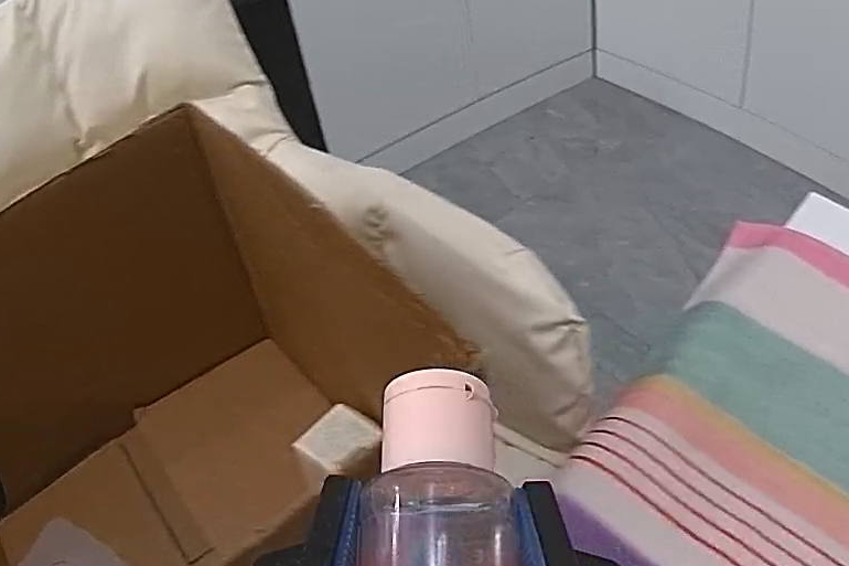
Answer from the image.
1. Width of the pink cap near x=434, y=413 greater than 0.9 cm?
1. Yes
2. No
1. Yes
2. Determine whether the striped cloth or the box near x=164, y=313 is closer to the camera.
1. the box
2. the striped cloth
2. the striped cloth
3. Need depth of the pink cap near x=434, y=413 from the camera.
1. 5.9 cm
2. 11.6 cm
2. 11.6 cm
